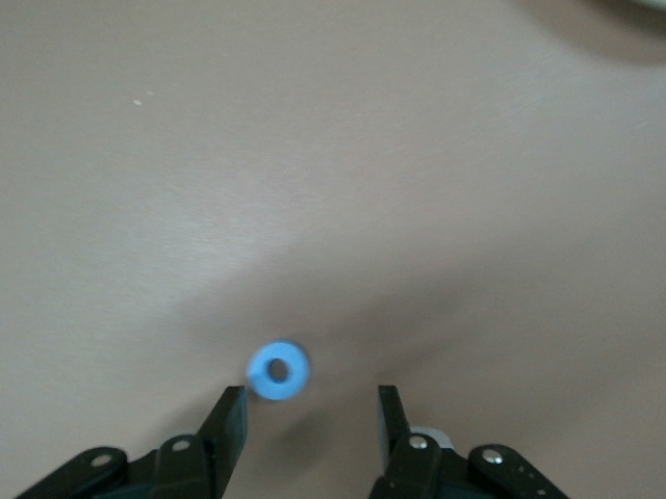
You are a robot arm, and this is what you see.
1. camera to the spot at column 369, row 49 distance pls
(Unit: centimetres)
About 19.8 centimetres
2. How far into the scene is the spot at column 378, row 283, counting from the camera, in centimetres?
About 19.3 centimetres
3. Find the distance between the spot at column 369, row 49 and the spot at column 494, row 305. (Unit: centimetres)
About 14.1 centimetres
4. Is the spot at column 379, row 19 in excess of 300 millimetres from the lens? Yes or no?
No
